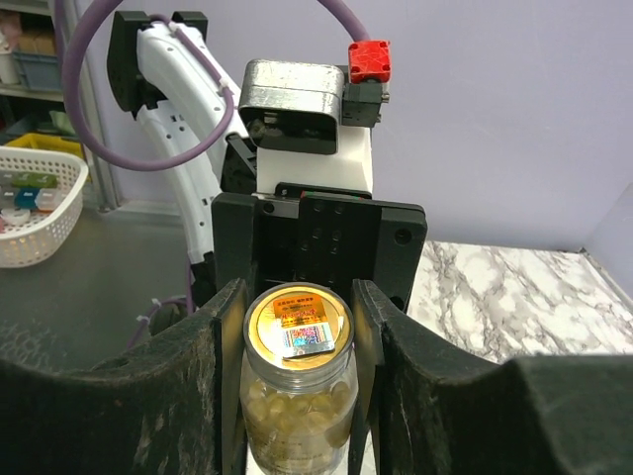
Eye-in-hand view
distance from the surface at (296, 169) to the surface at (253, 21) (millimetres)	481
direct distance the surface at (11, 295)–the surface at (457, 161) (millimetres)	768
camera-to-surface at (149, 257) distance (millimetres)	654
depth to the surface at (530, 382) (millimetres)	34
the surface at (296, 169) depth (millimetres)	197
closer one (the surface at (457, 161), the surface at (253, 21))	surface at (253, 21)
the surface at (264, 17) z distance from camera (millimetres)	571
range to the surface at (11, 295) (millimetres)	555
